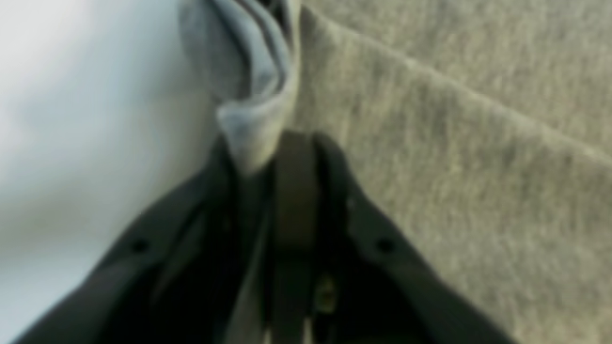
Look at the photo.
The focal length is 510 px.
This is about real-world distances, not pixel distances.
> Find the distance between point column 318, row 68 and point column 576, row 166. Roughly is fine.
83 mm
> Find the distance between point column 295, row 259 and point column 494, row 204. Roughly is fine.
81 mm
> Find the distance between point column 572, row 98 and point column 465, row 229. Roughly is fine.
59 mm
> What depth does the camera see point column 572, row 98 at? Roughly is fine.
170 mm
